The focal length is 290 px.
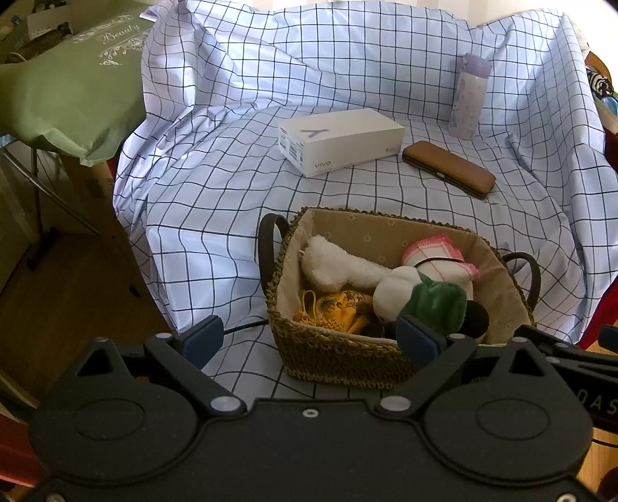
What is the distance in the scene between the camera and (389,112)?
0.577 metres

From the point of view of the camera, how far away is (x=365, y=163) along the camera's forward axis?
0.423m

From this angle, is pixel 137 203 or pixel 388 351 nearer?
pixel 388 351

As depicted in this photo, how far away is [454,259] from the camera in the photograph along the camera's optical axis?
28.4cm

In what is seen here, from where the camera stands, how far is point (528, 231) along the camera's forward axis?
0.332m

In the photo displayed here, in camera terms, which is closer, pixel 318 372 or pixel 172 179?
pixel 318 372

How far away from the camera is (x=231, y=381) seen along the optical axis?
0.228 m

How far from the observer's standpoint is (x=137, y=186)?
1.350 feet

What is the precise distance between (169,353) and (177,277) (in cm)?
30.8

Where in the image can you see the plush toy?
(371, 278)

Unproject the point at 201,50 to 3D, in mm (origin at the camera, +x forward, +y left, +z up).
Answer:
(469, 234, 428)

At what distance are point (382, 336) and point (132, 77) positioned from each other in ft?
1.635

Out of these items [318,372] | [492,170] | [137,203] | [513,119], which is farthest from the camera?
[513,119]

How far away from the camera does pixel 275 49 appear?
488 millimetres

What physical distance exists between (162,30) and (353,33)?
0.398 metres

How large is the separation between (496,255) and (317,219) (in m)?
0.213

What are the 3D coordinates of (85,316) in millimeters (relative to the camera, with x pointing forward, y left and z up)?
(868, 909, -260)

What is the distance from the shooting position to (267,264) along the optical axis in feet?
0.727
